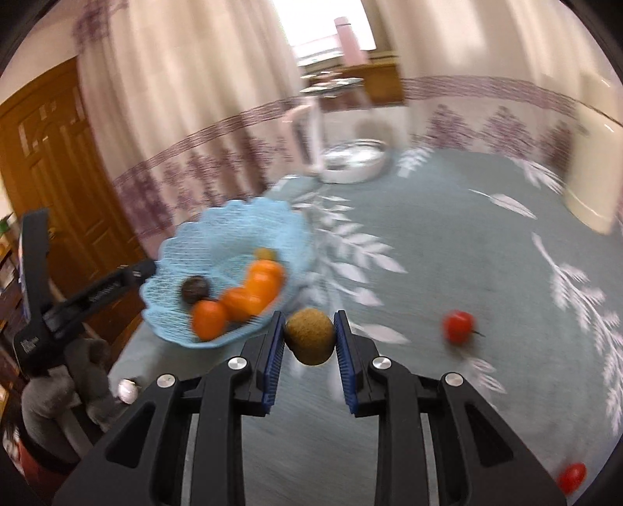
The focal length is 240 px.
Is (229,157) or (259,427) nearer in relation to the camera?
(259,427)

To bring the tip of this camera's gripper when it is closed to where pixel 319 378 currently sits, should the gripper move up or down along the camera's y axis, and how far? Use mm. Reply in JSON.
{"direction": "down", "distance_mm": 63}

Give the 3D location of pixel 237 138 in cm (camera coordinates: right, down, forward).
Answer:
(-23.1, -38.1, 68.7)

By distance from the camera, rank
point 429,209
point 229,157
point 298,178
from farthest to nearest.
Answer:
point 229,157 → point 298,178 → point 429,209

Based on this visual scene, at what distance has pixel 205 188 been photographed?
0.973m

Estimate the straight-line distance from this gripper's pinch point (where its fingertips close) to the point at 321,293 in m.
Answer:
0.121

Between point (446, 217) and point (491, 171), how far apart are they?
0.193 m

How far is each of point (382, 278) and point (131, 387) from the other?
309 mm

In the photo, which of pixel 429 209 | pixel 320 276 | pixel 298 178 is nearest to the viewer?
pixel 320 276

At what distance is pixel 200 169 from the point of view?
3.035 feet

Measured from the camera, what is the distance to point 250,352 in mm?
86

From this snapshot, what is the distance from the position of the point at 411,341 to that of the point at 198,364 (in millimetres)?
206

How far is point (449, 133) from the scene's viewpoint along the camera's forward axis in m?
0.435

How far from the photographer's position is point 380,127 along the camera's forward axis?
554mm

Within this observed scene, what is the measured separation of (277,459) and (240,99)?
78.7 cm

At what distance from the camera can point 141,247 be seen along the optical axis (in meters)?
1.487

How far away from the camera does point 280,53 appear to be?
1.545 ft

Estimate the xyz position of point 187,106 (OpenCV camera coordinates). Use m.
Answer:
(-0.413, -0.511, 0.622)

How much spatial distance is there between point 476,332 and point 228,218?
1.078ft

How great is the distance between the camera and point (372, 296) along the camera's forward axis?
227 mm

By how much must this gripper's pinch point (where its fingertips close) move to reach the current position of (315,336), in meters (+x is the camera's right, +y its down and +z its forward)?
(0.002, 0.000, -0.023)

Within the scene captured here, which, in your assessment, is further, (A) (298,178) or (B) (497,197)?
(A) (298,178)

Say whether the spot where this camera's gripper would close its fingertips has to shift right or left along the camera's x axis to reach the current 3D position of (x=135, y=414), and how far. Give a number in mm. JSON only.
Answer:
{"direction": "left", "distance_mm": 51}

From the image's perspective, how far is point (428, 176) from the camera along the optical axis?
0.363 m

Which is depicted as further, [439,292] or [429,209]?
[429,209]

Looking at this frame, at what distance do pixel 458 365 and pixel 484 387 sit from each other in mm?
31

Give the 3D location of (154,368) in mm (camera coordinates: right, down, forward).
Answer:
(-179, 129, 214)
